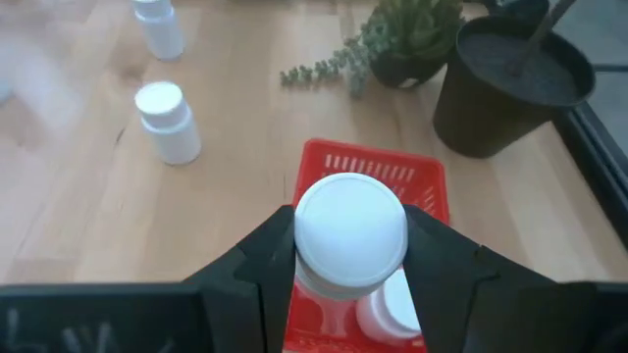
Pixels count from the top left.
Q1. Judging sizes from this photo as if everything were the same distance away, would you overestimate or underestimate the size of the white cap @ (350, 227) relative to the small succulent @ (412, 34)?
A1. overestimate

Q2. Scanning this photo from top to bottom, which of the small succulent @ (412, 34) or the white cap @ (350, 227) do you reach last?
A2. the white cap

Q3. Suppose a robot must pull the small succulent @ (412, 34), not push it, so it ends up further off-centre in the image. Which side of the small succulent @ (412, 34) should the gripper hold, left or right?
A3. right

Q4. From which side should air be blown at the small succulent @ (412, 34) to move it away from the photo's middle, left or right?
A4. left

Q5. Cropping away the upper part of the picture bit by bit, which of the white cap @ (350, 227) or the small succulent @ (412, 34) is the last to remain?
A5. the white cap

